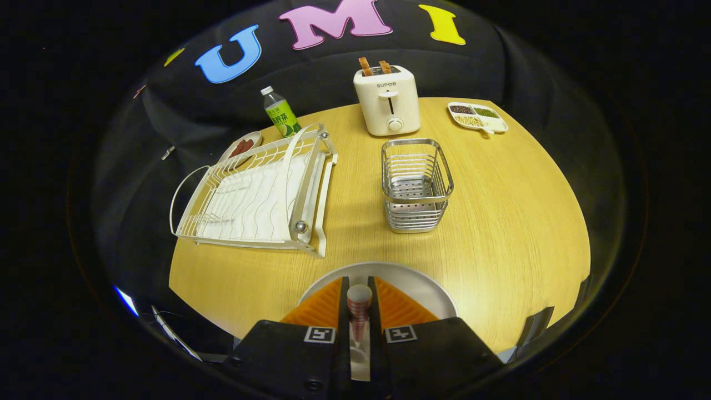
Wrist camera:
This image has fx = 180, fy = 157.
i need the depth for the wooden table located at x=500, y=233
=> 0.214 m
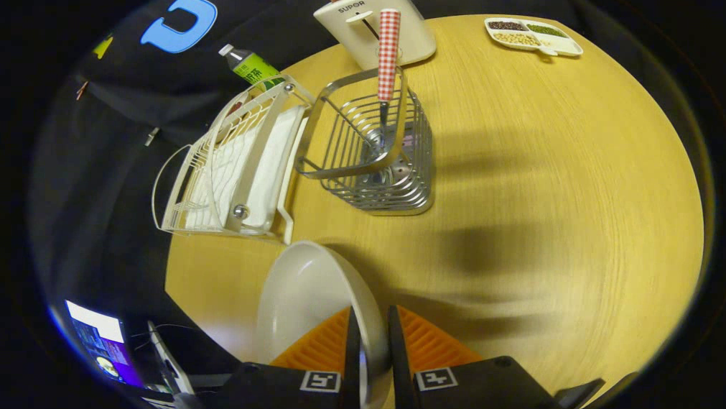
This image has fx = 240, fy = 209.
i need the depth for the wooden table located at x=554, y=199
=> 0.147 m
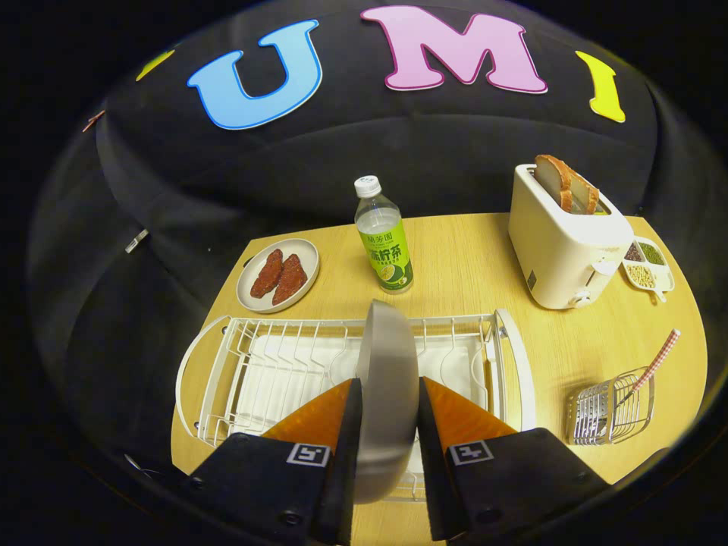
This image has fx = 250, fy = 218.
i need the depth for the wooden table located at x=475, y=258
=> 0.409 m
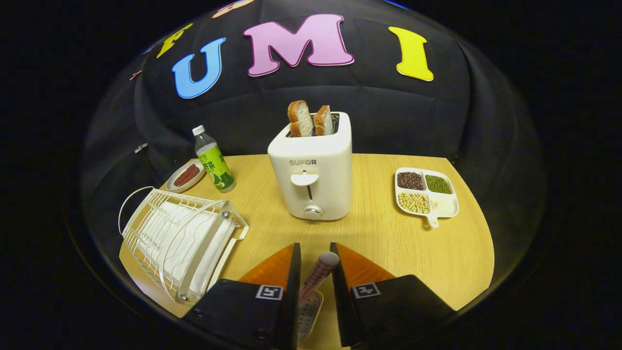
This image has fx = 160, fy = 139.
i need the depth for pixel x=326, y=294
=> 0.175 m
